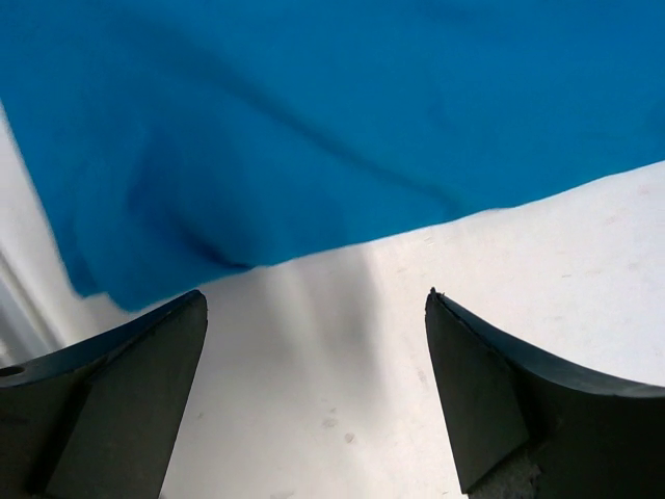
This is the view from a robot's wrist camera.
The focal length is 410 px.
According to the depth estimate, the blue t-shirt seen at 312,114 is 17.3 centimeters from the camera.
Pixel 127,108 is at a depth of 16.6 centimeters.
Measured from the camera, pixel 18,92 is 16.1 centimeters away.
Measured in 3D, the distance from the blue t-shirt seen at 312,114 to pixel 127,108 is 7.6 centimeters.
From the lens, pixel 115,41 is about 15.8 centimeters away.
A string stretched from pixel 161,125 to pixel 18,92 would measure 5.6 centimeters.
